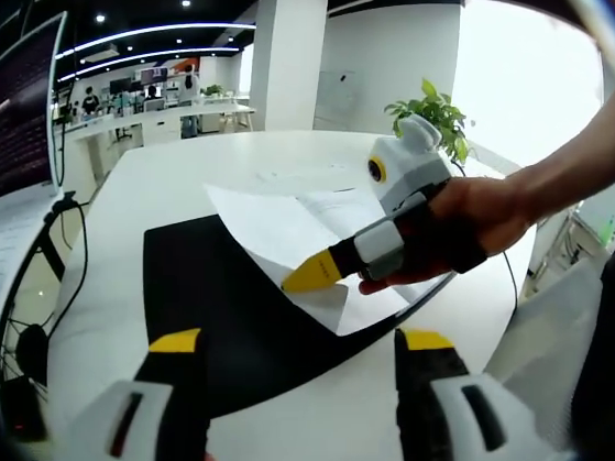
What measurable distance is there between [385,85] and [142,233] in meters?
3.092

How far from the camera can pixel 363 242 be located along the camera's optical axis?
16.4cm

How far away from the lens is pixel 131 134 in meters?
4.026

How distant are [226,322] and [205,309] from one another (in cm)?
3.1

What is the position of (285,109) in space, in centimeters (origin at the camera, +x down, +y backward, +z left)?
(-155.1, -268.0, 27.5)

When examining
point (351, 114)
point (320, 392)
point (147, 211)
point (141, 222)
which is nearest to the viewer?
point (320, 392)

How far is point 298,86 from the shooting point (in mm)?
2572

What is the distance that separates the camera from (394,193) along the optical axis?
201 mm

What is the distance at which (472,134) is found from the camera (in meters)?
1.853

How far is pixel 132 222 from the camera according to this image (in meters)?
0.348

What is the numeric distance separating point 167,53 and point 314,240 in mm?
7557

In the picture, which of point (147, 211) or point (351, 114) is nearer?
point (147, 211)

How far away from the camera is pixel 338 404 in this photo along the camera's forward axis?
0.547 ft

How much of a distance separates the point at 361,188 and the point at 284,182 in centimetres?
19.2

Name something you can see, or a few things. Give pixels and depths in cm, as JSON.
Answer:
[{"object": "black cover", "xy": [211, 282], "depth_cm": 27.0}, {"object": "raised page", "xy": [277, 221], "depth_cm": 38.7}]

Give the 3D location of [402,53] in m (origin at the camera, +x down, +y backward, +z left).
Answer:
(-2.188, -2.078, -1.198)

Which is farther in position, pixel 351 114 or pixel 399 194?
pixel 351 114

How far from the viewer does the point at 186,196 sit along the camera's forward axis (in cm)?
44.6
